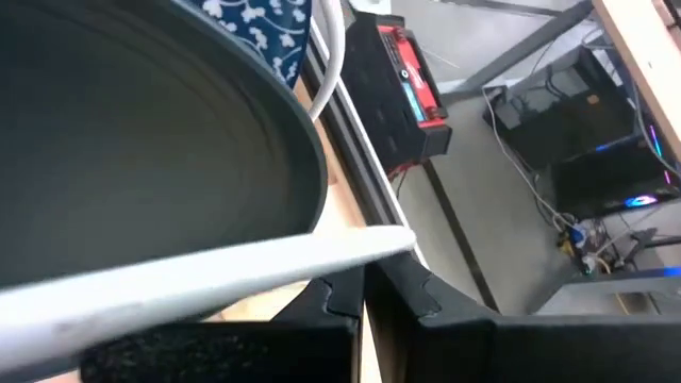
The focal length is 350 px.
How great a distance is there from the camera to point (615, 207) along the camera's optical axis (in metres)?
1.92

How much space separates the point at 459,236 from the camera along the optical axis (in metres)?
1.59

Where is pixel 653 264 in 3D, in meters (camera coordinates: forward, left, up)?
(2.238, -2.067, -0.500)

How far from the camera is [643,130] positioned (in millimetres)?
1634

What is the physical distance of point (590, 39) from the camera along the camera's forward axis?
1.67m

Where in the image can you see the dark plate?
(138,149)

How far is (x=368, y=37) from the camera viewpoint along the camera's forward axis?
3.772 feet

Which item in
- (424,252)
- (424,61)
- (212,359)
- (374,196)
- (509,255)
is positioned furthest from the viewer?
(509,255)

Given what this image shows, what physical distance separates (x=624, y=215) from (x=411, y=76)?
2219 millimetres

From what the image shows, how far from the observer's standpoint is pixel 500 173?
192.5 cm

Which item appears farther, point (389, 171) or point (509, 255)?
point (509, 255)

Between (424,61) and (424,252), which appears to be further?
(424,252)

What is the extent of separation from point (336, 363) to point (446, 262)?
1.56m

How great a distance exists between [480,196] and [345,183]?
5.426 feet

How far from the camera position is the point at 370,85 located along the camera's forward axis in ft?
3.88

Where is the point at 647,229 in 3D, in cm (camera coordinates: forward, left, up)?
(236.9, -214.5, -28.6)

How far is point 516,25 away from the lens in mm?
2720

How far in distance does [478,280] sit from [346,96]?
150.3 centimetres
